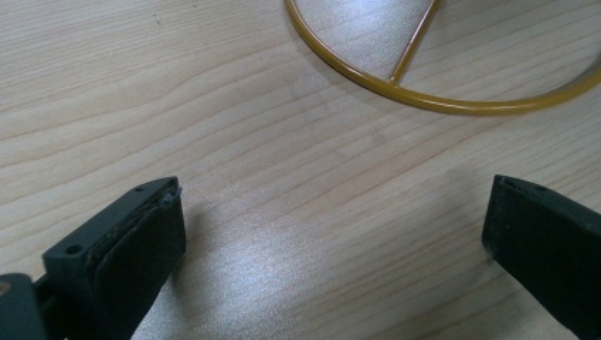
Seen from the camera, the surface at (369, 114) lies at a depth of 5.5 inches.
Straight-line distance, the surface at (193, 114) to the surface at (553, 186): 6.2 inches.
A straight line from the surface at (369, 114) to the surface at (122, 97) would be 4.7 inches long.
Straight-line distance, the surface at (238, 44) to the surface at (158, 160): 2.9 inches.
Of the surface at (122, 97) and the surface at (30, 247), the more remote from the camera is the surface at (122, 97).
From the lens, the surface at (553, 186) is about 4.9 inches away.
